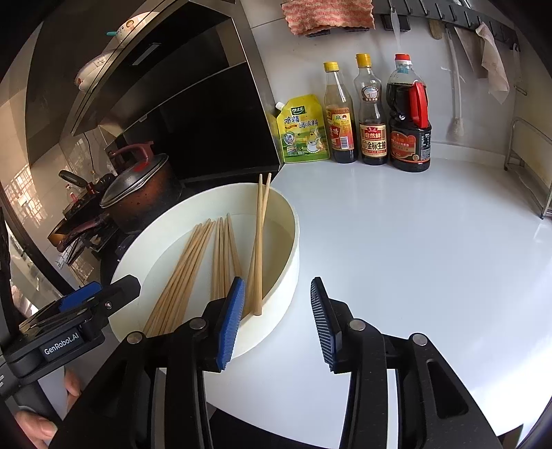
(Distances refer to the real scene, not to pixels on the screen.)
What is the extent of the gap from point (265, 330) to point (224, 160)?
1.701 feet

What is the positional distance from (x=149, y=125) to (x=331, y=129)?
23.55 inches

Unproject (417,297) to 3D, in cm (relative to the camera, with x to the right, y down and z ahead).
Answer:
(16.3, 7.2, 20.1)

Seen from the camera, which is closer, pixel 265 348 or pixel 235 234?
pixel 265 348

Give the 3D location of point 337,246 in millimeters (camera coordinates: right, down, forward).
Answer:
(85, 15, 295)

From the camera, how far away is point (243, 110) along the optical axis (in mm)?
452

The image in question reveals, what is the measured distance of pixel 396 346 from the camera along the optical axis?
68 millimetres

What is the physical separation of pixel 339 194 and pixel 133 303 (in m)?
0.410

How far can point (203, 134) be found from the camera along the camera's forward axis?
0.537 metres

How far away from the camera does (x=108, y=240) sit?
57.5cm

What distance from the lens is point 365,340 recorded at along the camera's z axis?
6.6cm

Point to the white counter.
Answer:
(414, 249)

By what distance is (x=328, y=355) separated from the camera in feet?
0.242

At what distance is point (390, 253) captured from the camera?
10.20 inches

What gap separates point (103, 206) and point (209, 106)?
14.22 inches

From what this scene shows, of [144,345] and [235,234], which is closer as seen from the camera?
[144,345]

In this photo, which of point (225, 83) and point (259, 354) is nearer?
point (259, 354)

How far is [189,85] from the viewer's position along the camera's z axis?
432 millimetres
